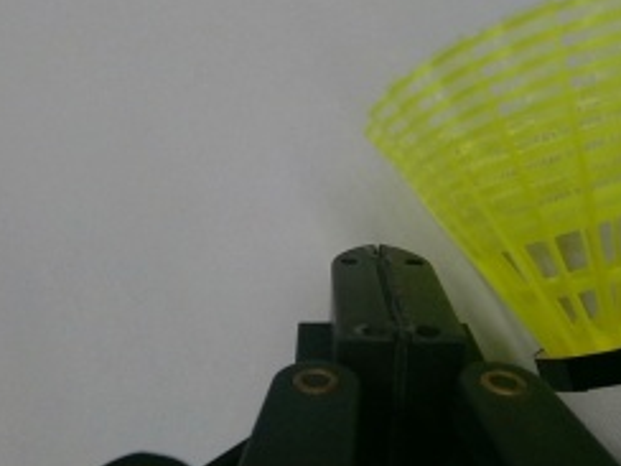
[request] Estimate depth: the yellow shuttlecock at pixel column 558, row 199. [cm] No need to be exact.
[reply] 9 centimetres
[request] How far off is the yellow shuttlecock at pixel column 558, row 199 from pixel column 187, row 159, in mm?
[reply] 94 millimetres
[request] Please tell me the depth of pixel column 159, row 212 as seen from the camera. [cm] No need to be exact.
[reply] 14 centimetres
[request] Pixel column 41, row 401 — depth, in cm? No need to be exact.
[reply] 13 centimetres
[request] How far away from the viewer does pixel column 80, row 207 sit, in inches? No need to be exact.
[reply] 6 inches
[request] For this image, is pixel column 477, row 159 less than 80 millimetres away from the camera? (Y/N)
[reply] N
